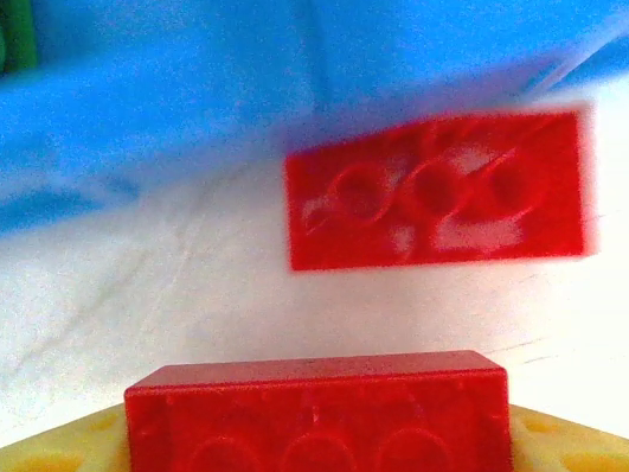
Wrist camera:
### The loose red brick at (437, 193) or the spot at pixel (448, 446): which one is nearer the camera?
The closer one is the spot at pixel (448, 446).

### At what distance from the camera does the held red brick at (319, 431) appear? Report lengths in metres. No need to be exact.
That's 0.08 m.

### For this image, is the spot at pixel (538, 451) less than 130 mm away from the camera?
Yes

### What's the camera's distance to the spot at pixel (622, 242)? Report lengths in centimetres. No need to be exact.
Depth: 12 cm.

